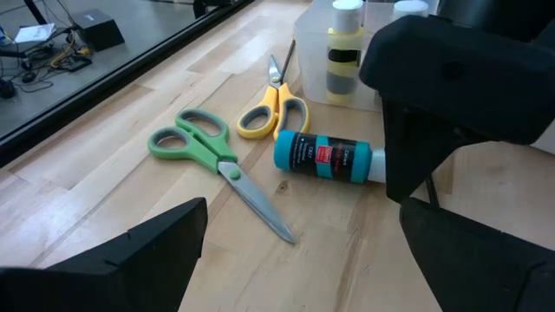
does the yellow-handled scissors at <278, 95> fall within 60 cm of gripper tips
Yes.
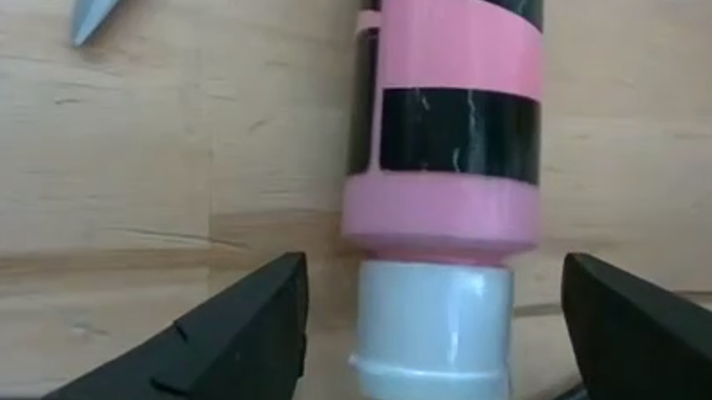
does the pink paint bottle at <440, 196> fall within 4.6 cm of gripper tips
Yes.
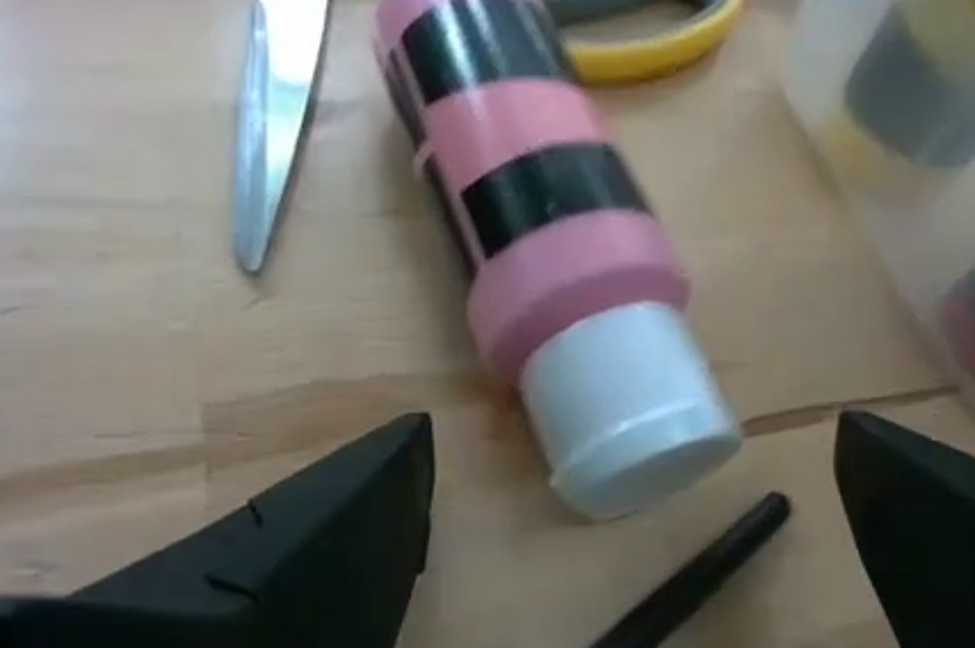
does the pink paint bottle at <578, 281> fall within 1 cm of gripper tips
No.
